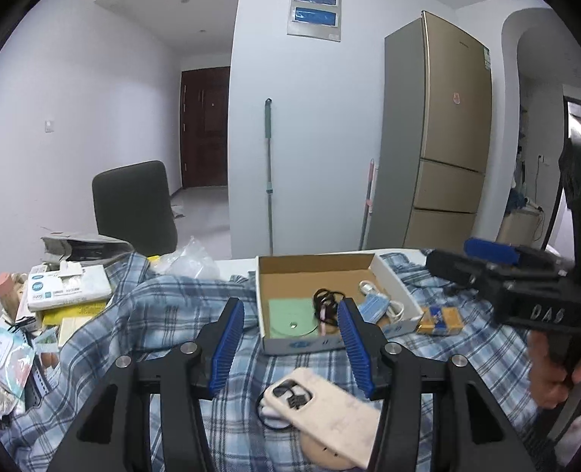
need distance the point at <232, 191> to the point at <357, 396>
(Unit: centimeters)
The distance of the point at <232, 191> from the point at <357, 396> is about 132.7 centimeters.

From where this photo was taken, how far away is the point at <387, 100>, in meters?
From where the picture was taken, the point at <387, 100> is about 1.168 meters away.

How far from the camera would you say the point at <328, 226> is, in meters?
The range from the camera to the point at <328, 226> is 1.555 meters.

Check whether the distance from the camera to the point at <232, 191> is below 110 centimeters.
no

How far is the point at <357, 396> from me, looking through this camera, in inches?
From the viewpoint of this photo, the point at <357, 396> is 8.6 inches away.

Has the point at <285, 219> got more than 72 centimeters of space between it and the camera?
yes

